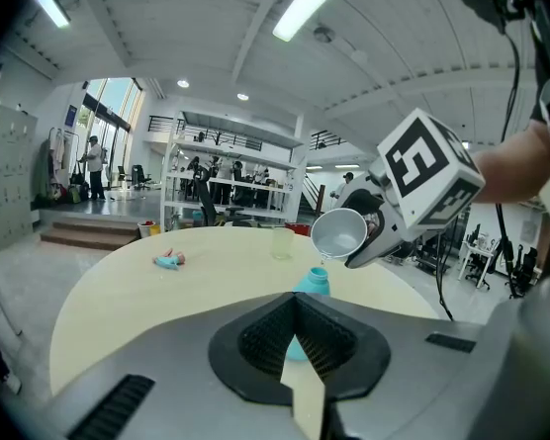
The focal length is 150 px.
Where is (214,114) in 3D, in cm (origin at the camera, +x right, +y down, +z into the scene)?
(-81.1, -135.9, 165.5)

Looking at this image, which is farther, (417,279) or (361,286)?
(417,279)

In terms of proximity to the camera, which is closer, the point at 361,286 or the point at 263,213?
the point at 361,286

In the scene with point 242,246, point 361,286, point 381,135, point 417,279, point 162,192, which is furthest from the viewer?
point 381,135

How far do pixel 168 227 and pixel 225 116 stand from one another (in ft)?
5.677

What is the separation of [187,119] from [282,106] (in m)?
1.639

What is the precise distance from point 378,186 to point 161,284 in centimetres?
44.4

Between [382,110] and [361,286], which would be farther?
[382,110]

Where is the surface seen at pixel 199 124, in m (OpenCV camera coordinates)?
(-1.183, -1.457, 1.967)

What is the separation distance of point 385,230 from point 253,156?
210.7cm

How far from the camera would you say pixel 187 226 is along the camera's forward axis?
2112 millimetres

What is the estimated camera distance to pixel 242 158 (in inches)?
91.78

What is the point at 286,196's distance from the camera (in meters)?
2.742

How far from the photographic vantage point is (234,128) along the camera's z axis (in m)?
2.019

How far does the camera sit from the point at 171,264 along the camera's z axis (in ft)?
1.131

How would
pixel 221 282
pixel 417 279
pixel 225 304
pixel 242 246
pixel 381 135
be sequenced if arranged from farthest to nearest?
pixel 381 135 → pixel 417 279 → pixel 242 246 → pixel 221 282 → pixel 225 304

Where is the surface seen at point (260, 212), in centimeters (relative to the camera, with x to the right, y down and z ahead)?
(-22.3, -12.3, 231.3)

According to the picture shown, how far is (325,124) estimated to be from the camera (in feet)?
9.232

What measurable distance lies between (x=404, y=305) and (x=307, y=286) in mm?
372

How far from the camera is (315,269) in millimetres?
191

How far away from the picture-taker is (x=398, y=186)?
103mm

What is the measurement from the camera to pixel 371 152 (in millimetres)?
3511

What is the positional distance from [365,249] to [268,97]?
3.068 m
